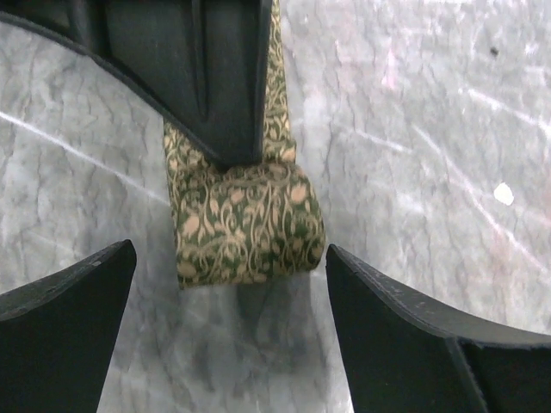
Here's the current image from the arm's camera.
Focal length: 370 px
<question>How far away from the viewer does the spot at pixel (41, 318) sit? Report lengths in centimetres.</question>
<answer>7.8 centimetres</answer>
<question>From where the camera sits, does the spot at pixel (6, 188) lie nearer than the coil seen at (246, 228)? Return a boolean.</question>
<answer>false</answer>
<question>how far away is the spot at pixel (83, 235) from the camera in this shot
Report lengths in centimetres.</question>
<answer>16.2 centimetres</answer>
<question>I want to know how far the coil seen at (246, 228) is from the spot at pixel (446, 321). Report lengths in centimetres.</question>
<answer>6.7 centimetres</answer>
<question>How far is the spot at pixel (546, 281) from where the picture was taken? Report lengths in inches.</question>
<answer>7.4 inches</answer>
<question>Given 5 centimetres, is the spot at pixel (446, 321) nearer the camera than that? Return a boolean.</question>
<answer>false</answer>
